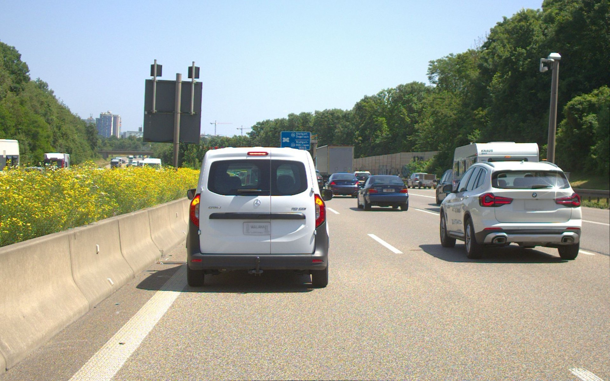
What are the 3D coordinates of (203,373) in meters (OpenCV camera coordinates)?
(-0.75, 1.38, 8.13)

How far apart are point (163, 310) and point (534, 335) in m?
3.98

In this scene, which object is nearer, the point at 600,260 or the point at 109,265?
the point at 109,265

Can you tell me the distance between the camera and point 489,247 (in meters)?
18.0

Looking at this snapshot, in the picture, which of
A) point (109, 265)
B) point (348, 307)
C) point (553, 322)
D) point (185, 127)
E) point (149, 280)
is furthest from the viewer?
point (185, 127)

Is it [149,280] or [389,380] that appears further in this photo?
[149,280]

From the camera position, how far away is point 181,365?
848 centimetres

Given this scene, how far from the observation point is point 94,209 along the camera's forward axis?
13078mm

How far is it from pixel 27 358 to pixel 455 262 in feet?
35.7

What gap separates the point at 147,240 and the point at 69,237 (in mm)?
5651

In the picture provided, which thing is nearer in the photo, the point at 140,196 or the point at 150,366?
the point at 150,366

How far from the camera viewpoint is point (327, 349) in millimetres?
9245

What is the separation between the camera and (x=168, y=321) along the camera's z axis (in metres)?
10.8

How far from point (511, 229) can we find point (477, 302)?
16.3ft

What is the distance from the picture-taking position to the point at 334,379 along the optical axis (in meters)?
7.94

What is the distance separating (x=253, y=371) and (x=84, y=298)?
10.9 ft

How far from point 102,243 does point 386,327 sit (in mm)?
3918

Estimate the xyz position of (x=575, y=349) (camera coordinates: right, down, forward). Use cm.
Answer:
(237, 141, 948)

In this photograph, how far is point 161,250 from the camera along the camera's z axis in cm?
1748

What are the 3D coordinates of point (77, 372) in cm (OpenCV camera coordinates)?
(-167, 137, 809)

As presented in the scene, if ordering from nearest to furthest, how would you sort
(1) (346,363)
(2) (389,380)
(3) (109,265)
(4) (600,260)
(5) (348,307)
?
(2) (389,380)
(1) (346,363)
(5) (348,307)
(3) (109,265)
(4) (600,260)

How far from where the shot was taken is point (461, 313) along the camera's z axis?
11.6 m

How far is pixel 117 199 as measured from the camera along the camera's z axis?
1575 cm
